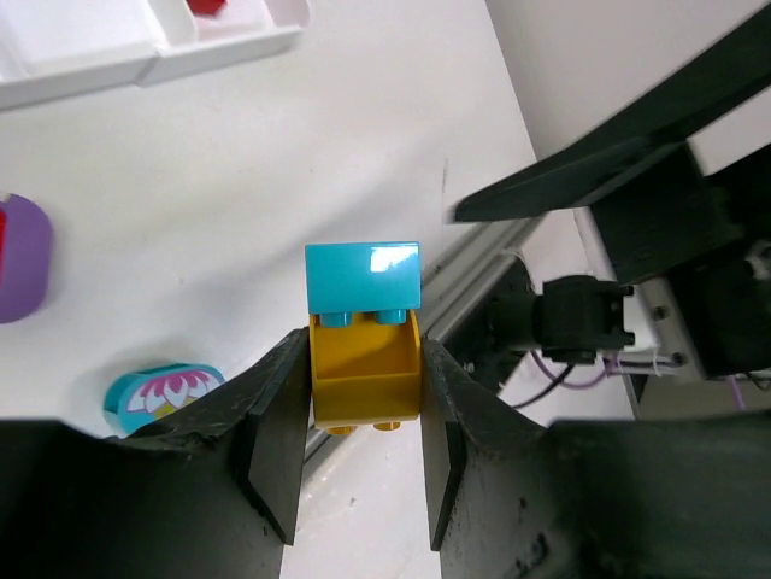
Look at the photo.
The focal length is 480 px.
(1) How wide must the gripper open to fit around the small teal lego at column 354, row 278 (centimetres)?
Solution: ~1.9 centimetres
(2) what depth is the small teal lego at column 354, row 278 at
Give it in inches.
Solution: ~5.1 inches
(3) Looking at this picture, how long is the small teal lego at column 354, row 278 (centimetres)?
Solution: ~3.1 centimetres
